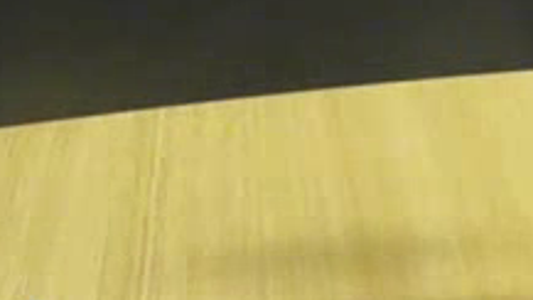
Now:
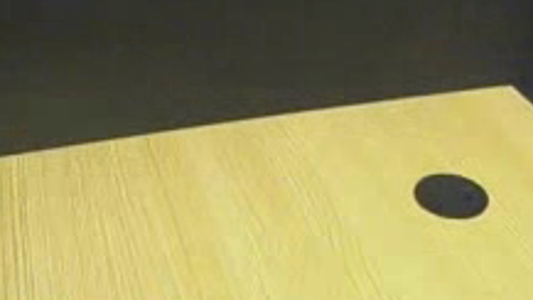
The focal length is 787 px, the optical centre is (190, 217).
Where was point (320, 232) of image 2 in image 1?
out of view
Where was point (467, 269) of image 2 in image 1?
out of view
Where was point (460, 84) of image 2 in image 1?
out of view
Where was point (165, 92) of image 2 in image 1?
[362, 35]
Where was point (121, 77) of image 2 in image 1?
[301, 15]
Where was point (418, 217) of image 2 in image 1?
out of view
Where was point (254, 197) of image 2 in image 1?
[468, 193]
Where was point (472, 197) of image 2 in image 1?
out of view
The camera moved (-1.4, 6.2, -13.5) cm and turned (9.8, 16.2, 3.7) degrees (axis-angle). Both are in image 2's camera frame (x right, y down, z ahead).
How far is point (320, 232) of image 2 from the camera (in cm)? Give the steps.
Match in image 1: out of view, so can't triangulate
Depth by eye ~ 49.7 cm
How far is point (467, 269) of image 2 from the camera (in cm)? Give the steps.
Match in image 1: out of view, so can't triangulate
Depth by eye ~ 45.9 cm
